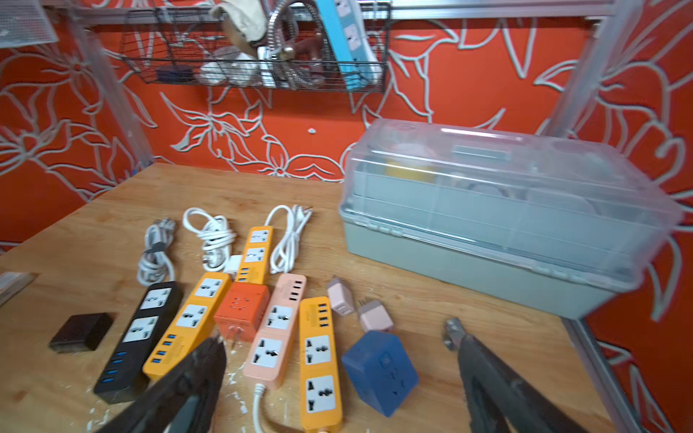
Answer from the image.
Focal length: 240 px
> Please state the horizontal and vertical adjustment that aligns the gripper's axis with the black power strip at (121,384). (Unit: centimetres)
left by 28.1, down by 23.6
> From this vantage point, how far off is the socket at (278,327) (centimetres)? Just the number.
36.3
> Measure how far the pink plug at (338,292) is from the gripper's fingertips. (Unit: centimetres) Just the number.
30.8
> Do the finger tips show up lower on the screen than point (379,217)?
yes
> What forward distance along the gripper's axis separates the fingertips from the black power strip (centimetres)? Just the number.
12.0
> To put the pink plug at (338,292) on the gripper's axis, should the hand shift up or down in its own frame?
down
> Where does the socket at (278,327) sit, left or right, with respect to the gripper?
left
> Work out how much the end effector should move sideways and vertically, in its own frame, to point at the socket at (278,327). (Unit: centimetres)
left by 9.4, down by 21.9
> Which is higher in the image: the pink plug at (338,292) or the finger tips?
the pink plug at (338,292)
